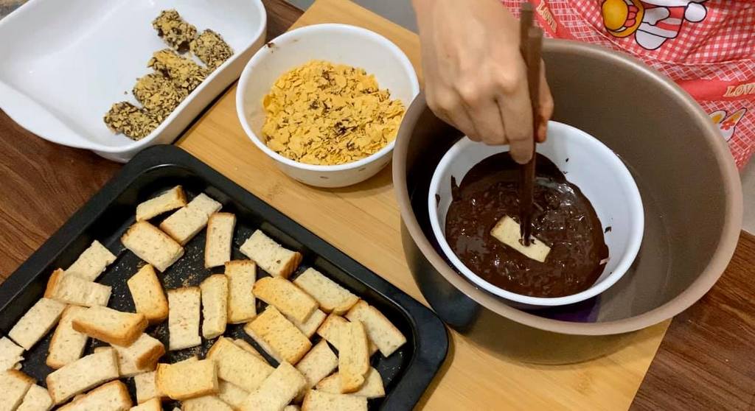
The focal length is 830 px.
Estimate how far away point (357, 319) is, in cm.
62.7
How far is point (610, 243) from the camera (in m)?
0.600
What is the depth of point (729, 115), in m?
0.661
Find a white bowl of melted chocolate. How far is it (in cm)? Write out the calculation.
Location: (559, 218)
Edge pixels: (428, 208), (642, 228)
Span in the image = sqrt((642 - 428)^2 + (228 - 208)^2) = 215 px
Actual span: about 15.7 cm
Distance = focal length * actual span / span in the image = 830 * 15.7 / 215 = 60.6 cm
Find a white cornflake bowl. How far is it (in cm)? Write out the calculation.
Location: (335, 53)
Edge pixels: (244, 130), (402, 51)
Span in the image = sqrt((402 - 244)^2 + (130 - 51)^2) = 177 px
Actual span: about 15.0 cm
Distance = focal length * actual span / span in the image = 830 * 15.0 / 177 = 70.3 cm
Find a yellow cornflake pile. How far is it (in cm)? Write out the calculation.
Location: (328, 115)
Edge pixels: (266, 113), (402, 115)
Span in the image = sqrt((402 - 266)^2 + (115 - 113)^2) = 136 px
Actual span: about 11.4 cm
Distance = focal length * actual span / span in the image = 830 * 11.4 / 136 = 69.6 cm
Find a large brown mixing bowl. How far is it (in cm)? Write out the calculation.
Location: (659, 173)
Edge pixels: (405, 246), (734, 167)
Span in the image = sqrt((734 - 405)^2 + (246 - 167)^2) = 338 px
Actual span: about 24.5 cm
Distance = focal length * actual span / span in the image = 830 * 24.5 / 338 = 60.2 cm
